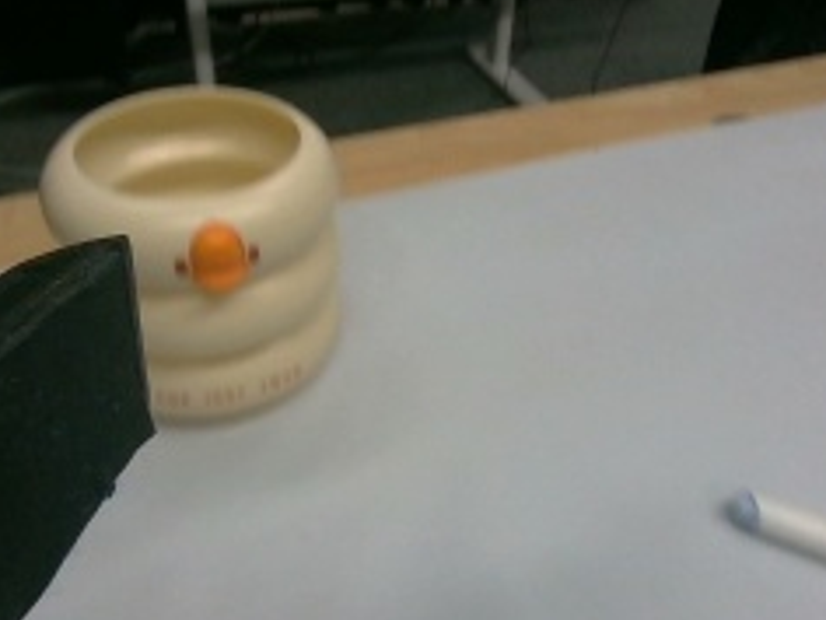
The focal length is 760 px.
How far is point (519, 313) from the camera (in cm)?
35.7
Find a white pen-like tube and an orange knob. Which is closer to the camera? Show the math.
White pen-like tube: pixel (771, 520), depth: about 26.5 cm
Orange knob: pixel (218, 260), depth: about 23.9 cm
Comparison: 23.9 < 26.5
Answer: orange knob
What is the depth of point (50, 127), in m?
1.681
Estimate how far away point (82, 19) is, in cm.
157.7
